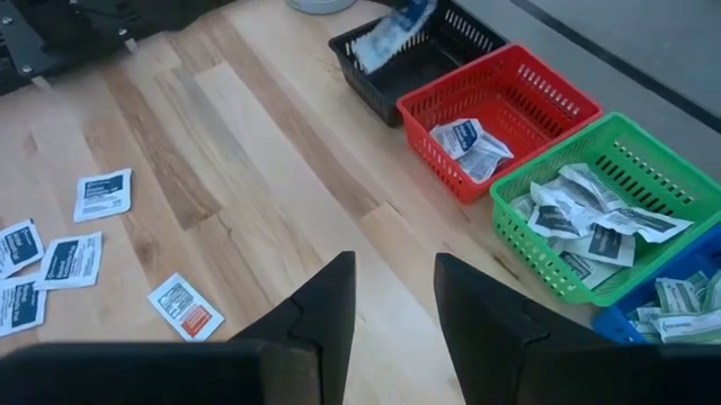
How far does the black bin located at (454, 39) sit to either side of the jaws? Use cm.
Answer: right 9.8 centimeters
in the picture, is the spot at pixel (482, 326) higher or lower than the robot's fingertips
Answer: lower
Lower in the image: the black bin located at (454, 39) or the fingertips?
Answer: the fingertips
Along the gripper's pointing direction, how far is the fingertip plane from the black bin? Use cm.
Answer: 37.0 centimeters
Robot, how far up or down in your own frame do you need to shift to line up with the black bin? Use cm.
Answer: up 8.5 centimeters
